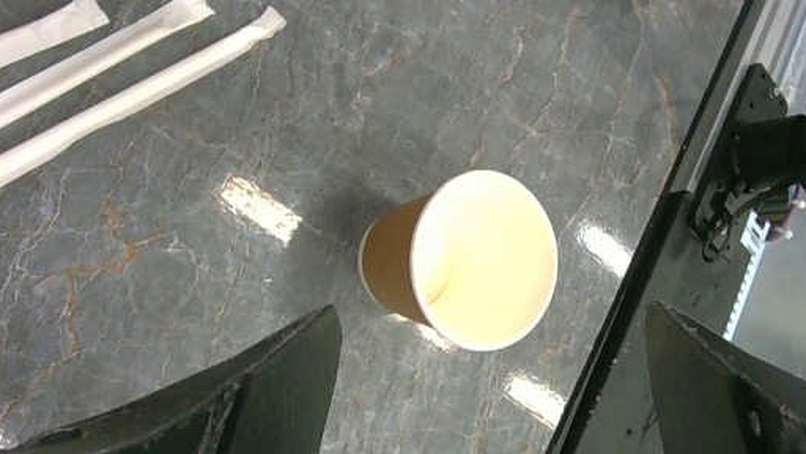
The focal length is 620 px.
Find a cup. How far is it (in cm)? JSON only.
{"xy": [462, 262], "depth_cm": 38.5}
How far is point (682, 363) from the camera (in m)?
0.12
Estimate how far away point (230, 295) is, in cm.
32.0
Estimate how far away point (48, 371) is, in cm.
27.3
